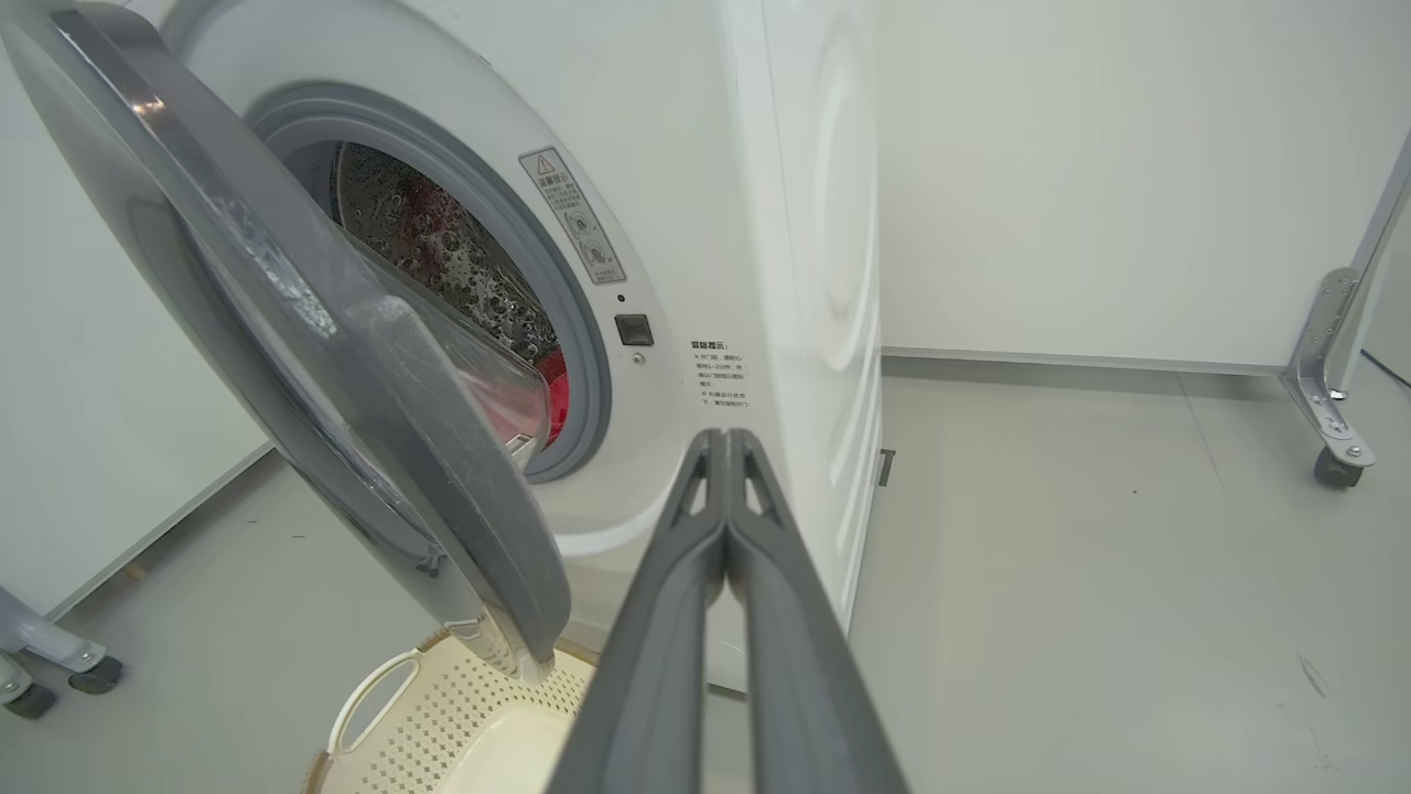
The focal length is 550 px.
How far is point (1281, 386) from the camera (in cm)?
74.8
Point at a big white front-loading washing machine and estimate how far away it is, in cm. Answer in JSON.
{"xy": [634, 136], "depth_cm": 23.9}
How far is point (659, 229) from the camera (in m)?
0.262
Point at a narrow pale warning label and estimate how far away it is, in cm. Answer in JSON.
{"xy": [546, 169], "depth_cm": 27.2}
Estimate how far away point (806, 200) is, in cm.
32.3
